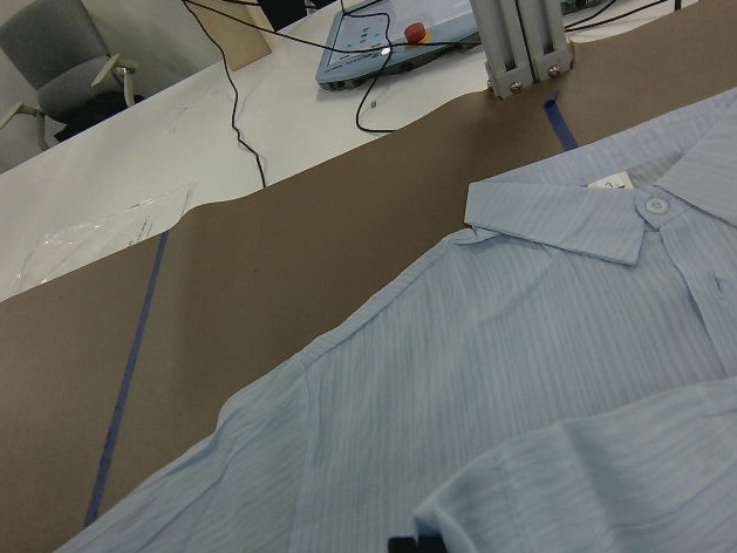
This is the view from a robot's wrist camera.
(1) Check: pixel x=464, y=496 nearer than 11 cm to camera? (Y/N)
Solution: N.
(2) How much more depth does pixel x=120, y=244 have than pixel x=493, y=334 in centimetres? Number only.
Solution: 49.4
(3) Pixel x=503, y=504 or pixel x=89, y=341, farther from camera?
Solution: pixel x=89, y=341
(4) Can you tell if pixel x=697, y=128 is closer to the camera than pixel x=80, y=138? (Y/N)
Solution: Y.
